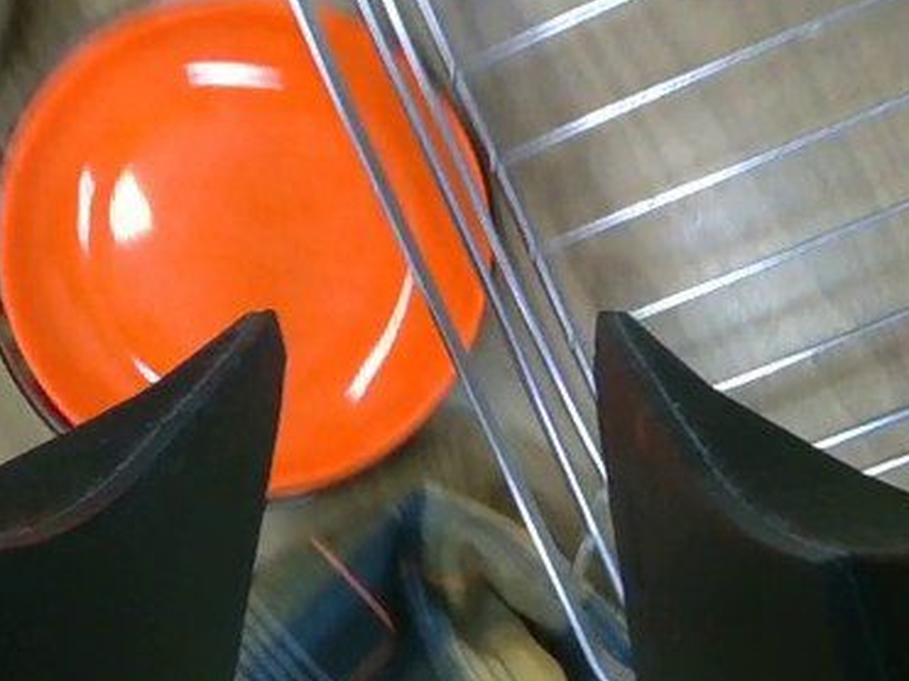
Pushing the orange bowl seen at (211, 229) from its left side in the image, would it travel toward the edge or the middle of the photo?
The middle
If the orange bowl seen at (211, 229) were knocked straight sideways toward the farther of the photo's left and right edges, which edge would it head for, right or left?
Right
